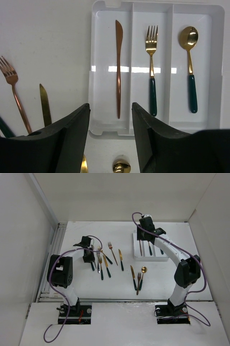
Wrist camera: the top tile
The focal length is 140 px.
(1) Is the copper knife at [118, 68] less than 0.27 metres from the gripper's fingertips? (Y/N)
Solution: Y
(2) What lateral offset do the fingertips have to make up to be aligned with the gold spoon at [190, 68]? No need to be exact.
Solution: It comes to 0.17 metres to the right.
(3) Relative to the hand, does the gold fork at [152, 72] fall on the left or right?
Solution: Right!
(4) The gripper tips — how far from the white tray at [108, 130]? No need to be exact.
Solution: 0.18 metres, roughly.
